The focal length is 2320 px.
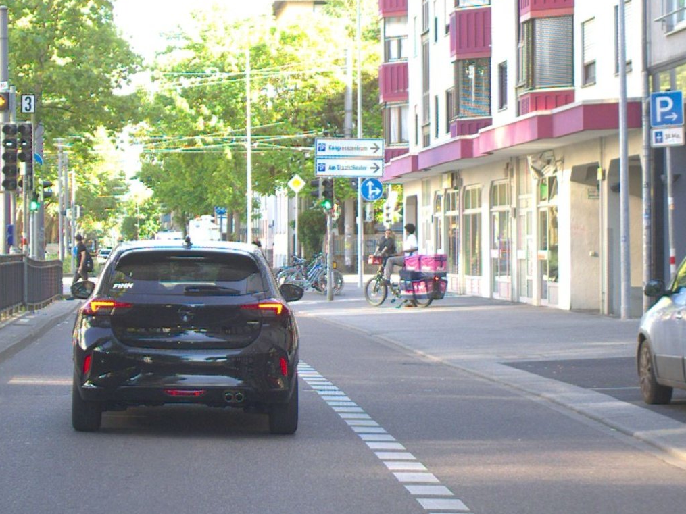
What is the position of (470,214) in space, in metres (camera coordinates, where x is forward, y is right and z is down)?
(66.51, 3.65, -1.22)

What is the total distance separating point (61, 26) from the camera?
53.2 metres

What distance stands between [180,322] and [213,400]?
0.61 meters

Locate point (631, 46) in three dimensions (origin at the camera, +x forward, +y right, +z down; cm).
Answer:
(4340, 535, -388)

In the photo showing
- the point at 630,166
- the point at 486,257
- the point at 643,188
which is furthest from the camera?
the point at 486,257

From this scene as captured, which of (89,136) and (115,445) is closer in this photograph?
(115,445)

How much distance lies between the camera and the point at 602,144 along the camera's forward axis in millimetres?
46210

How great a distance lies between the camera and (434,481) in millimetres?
14177

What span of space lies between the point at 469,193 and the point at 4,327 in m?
38.5

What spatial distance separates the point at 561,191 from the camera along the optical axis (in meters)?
51.4

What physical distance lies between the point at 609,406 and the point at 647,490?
6055 mm

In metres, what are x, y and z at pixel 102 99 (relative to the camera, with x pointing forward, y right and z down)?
(53.39, -5.55, -3.62)

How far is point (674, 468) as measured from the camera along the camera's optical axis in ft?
49.7

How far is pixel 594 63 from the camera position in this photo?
1843 inches

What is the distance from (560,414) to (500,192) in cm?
4106

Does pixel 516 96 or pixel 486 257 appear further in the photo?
pixel 486 257

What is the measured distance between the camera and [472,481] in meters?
14.2

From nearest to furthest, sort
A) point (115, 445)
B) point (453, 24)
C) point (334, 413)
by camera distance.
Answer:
point (115, 445), point (334, 413), point (453, 24)

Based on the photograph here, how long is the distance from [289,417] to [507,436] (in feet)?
5.41

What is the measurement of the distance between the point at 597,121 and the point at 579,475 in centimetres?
2746

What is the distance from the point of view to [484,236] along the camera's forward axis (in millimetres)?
62971

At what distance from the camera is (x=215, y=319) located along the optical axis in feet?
53.8

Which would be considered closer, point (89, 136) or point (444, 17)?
point (89, 136)
